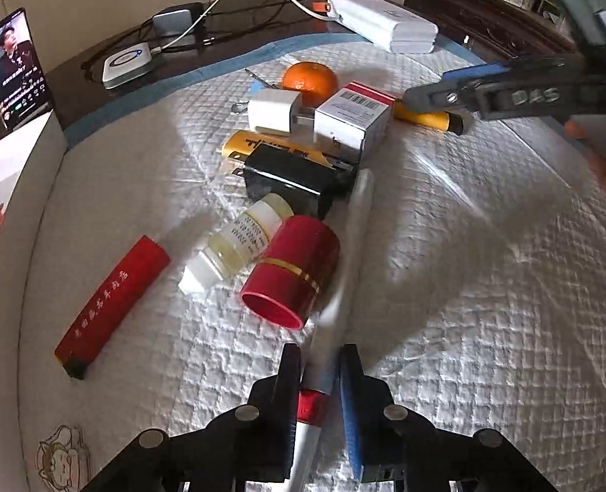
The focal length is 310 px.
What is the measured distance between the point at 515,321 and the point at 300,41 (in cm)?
32.5

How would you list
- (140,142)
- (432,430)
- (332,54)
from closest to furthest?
1. (432,430)
2. (140,142)
3. (332,54)

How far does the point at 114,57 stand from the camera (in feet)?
0.935

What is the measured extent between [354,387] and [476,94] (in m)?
0.139

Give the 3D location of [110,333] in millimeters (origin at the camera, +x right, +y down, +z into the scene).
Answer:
(-95, 40, 127)

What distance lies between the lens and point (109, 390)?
0.114 metres

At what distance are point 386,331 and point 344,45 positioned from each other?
0.996ft

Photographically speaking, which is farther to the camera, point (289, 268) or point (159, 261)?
point (159, 261)

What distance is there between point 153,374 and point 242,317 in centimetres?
5.0

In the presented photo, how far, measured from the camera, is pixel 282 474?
58mm

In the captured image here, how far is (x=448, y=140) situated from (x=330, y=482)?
0.225m

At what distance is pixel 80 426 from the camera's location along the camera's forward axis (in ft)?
0.337

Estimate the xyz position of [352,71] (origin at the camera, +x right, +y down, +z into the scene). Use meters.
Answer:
(0.044, -0.164, 0.257)

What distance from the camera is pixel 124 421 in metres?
0.107

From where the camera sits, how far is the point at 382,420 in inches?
2.78

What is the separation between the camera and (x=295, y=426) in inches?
2.99

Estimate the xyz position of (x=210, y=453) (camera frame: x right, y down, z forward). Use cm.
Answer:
(-2.2, 4.6, 5.7)

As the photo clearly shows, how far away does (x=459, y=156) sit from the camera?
19.5 cm

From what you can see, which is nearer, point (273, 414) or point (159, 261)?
point (273, 414)

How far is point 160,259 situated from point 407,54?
328 mm

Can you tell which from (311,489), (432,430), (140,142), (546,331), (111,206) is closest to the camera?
(432,430)

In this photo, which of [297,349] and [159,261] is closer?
[297,349]

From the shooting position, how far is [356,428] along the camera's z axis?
7.0cm
